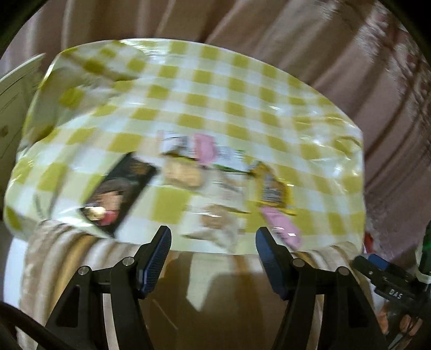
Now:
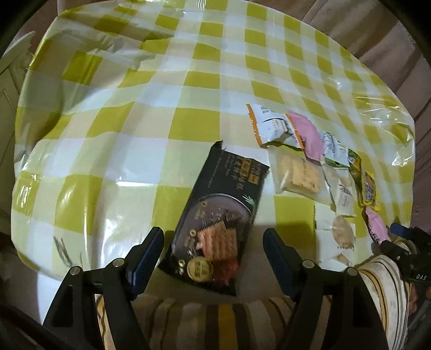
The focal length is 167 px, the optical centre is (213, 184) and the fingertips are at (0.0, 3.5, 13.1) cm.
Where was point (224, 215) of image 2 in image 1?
[115, 188]
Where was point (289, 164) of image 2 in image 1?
[172, 166]
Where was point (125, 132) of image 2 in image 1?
[85, 145]
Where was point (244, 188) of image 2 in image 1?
[131, 176]
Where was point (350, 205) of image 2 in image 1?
[237, 201]
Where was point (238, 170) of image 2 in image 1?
[131, 167]
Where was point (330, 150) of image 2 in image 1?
[223, 159]
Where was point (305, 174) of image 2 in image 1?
[184, 173]
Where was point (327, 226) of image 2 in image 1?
[196, 209]
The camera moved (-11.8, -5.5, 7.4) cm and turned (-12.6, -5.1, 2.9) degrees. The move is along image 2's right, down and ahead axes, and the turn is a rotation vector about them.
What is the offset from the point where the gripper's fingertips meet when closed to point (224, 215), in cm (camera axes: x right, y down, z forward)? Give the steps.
In image 1: (115, 188)
Lens distortion: too large to triangulate
Estimated depth ≈ 12.4 cm
Right of the camera = (x − centre x) × depth ÷ focal length = (224 − 213) × 12.4 ÷ 167 = 0.8 cm
Down from the camera = (y − centre y) × depth ÷ focal length = (215 − 184) × 12.4 ÷ 167 = 2.3 cm
From the fingertips = (right, down, depth) − fingertips = (0.8, 2.3, 12.4) − (0.0, 3.5, 13.1) = (0.8, -1.2, -0.7) cm
Between the fingers? maybe
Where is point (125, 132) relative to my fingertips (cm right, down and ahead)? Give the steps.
In image 1: (85, 145)
Lens distortion: too large to triangulate
Estimated depth ≈ 15.4 cm
Right of the camera ≈ -9.4 cm
Down from the camera ≈ -5.6 cm
From the fingertips = (right, down, depth) − fingertips = (-9.4, -5.6, 15.4) − (0.0, 3.5, 13.1) = (-9.4, -9.1, 2.3) cm
Between the fingers? no
